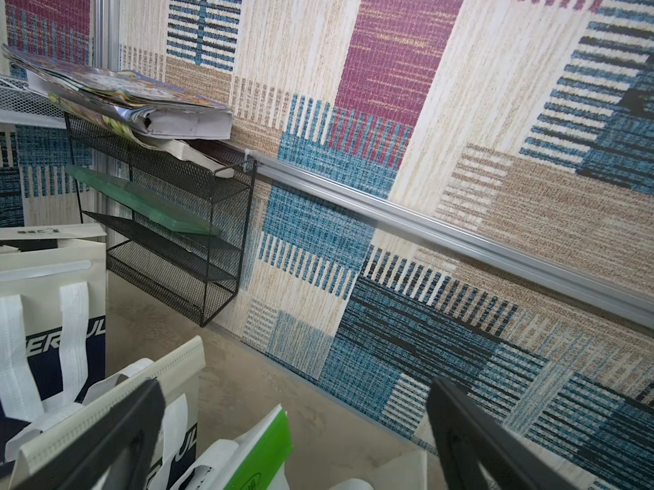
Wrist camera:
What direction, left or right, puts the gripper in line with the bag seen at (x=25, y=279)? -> Left.
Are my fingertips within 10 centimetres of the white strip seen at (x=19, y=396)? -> No.
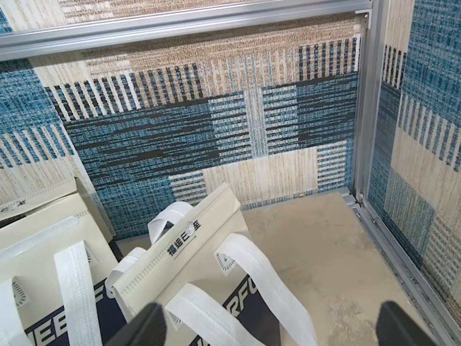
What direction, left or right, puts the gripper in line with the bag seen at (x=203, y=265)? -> Left.
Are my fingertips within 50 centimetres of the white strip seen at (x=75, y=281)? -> Yes.
